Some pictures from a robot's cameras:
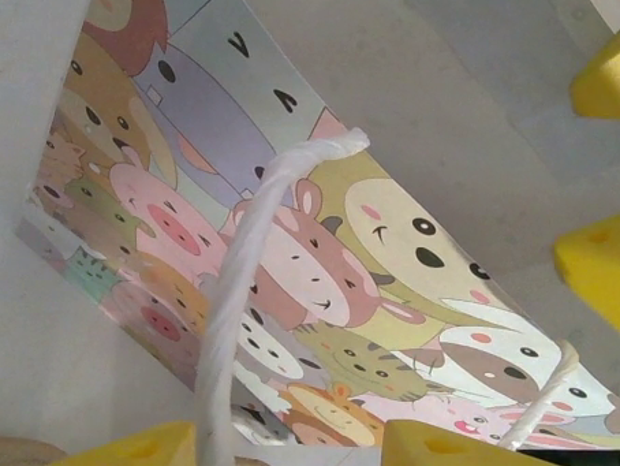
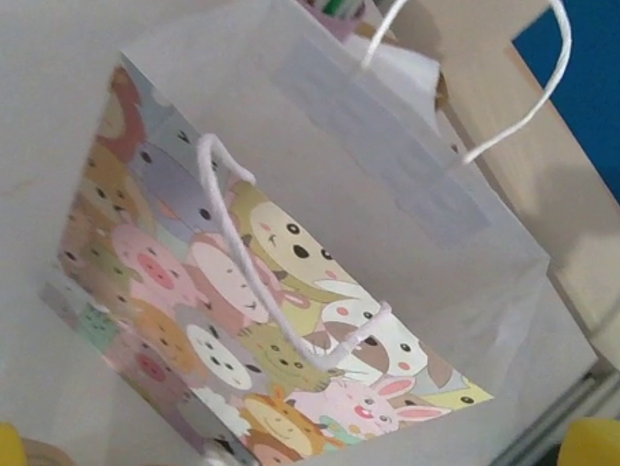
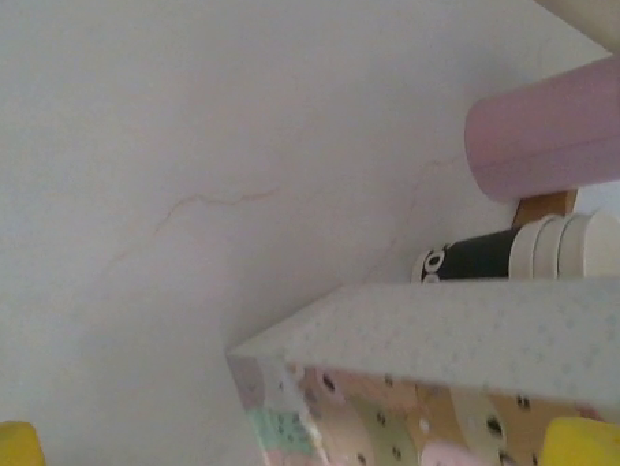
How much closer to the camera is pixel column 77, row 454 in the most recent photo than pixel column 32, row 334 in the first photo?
0.042 metres
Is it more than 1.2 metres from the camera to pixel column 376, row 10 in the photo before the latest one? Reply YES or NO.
NO
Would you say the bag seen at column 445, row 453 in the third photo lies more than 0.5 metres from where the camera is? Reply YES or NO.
NO
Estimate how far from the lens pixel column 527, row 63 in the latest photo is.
0.619 metres
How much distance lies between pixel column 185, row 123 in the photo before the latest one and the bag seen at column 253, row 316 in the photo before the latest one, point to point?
0.107 metres
